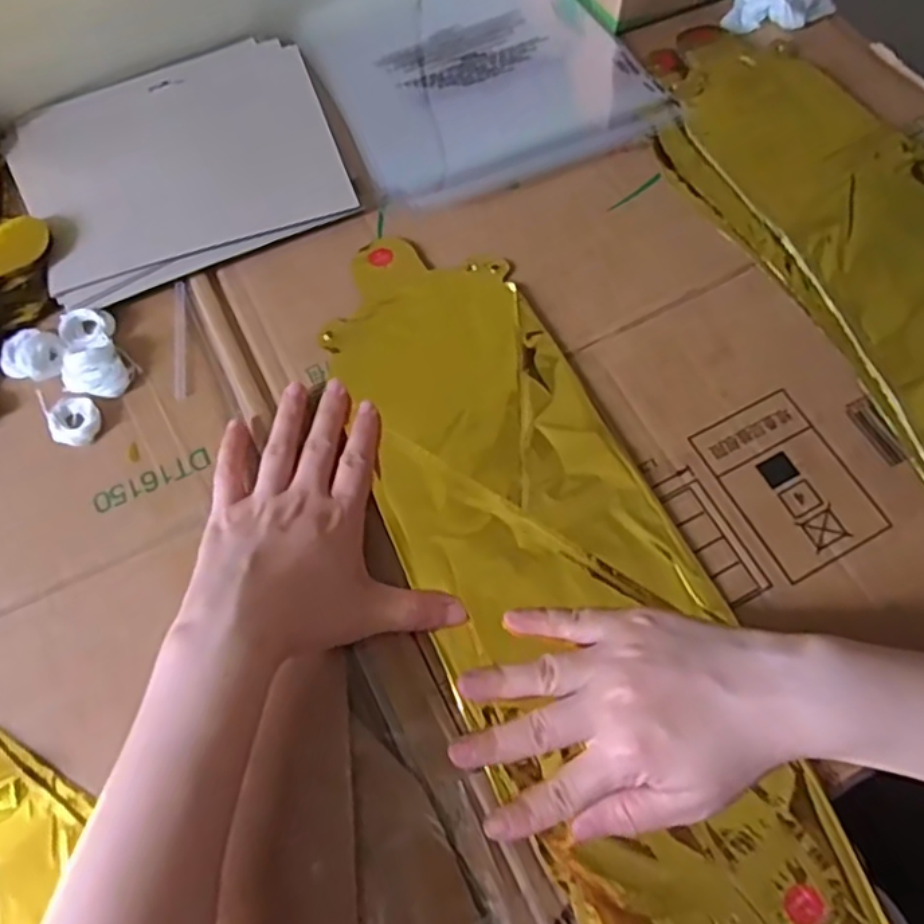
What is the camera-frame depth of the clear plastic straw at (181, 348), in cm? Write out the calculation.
Edge pixels: (180, 281), (180, 400)
Real size across the line of sight ≈ 7.0 cm
Size in pixels = 400 - 281 = 119 px
Focal length ≈ 760 px
Distance from the camera = focal length × real size / size in pixels = 760 × 7.0 / 119 = 44.7 cm
